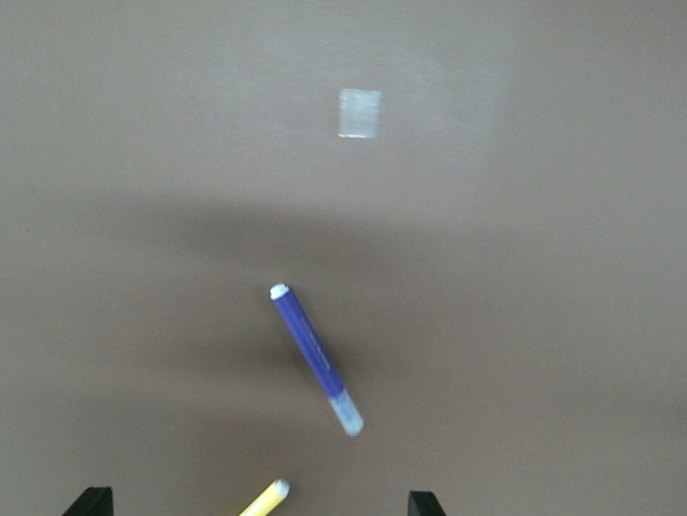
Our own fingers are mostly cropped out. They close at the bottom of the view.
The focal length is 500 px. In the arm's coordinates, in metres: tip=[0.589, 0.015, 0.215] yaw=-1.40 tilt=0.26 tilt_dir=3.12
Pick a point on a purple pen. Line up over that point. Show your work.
Purple pen: at (282, 295)
Going straight down, the gripper lands at: (293, 299)
Gap right in the picture: about -0.007 m
Gap up in the picture: about 0.004 m
Picture right, in the arm's axes = (cos(yaw), sin(yaw)) = (cos(-1.40), sin(-1.40)) = (0.170, -0.985)
Picture up, in the arm's axes = (-sin(yaw), cos(yaw)) = (0.985, 0.170)
Move = gap right * picture right + gap up * picture up = -0.007 * (0.170, -0.985) + 0.004 * (0.985, 0.170) = (0.003, 0.008) m
Goal = tip + move = (0.589, 0.015) + (0.003, 0.008) = (0.592, 0.023) m
Length of the move = sqrt(0.003^2 + 0.008^2) = 0.009 m
Already lined up (within 0.02 m)? 0.009 < 0.02, so yes
